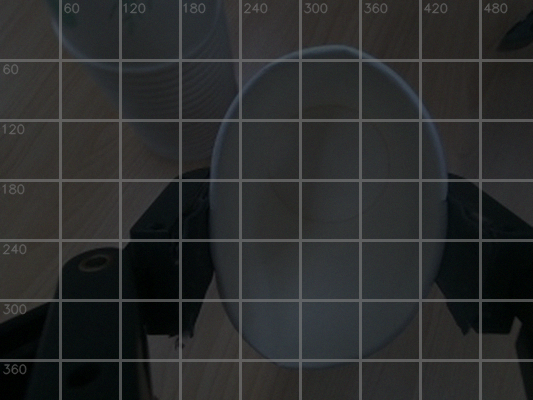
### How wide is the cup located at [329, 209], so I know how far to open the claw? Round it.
Somewhere near 6 cm.

